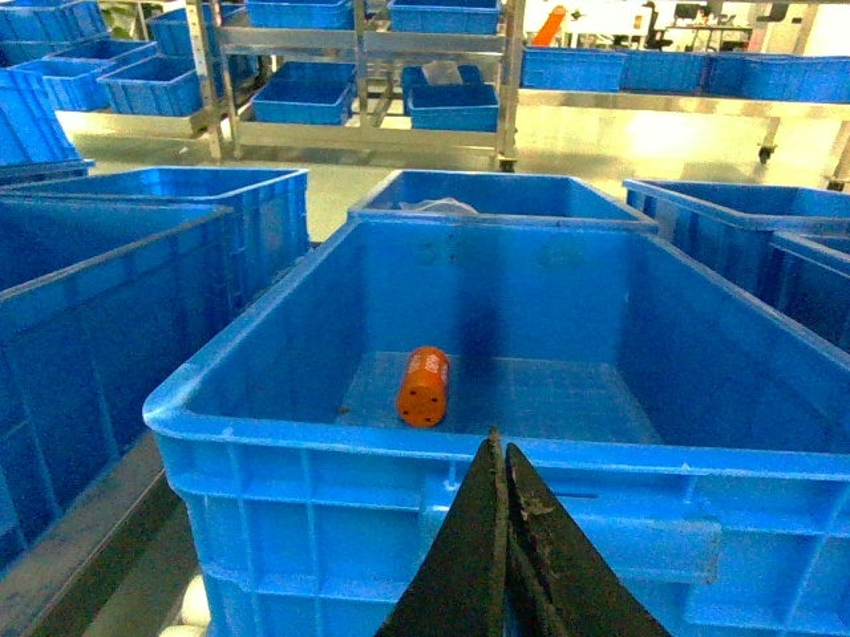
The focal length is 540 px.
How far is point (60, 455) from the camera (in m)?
0.35
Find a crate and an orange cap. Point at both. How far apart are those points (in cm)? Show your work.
Crate: pixel (319, 445), depth ≈ 18.1 cm
Orange cap: pixel (425, 385), depth ≈ 46.6 cm
Offset across the image ≈ 3.3 cm
Depth offset = 46.6 − 18.1 = 28.5 cm
Distance = √(offset across the image² + depth offset²) = √(3.3² + 28.5²) = 28.7 cm
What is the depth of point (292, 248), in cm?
94.1
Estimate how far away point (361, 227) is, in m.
0.57
